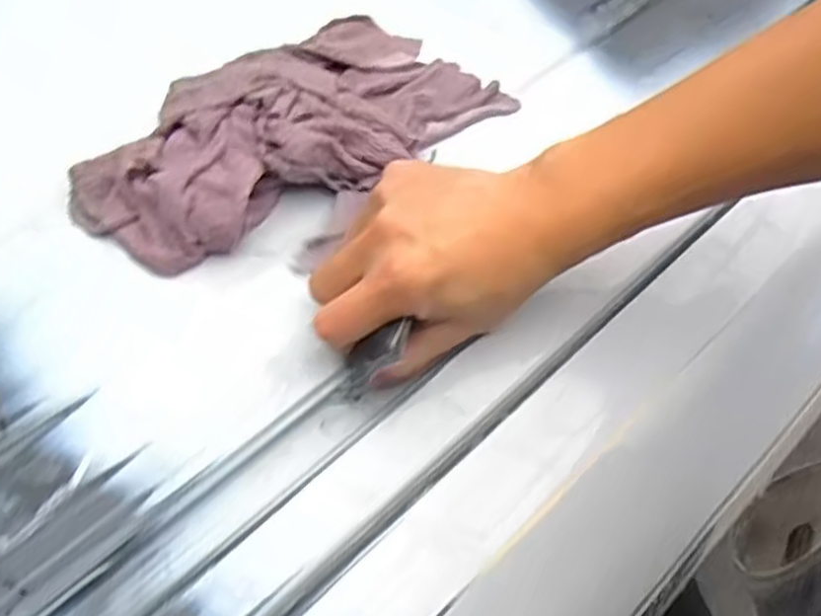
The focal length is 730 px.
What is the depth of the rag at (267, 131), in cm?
41.9
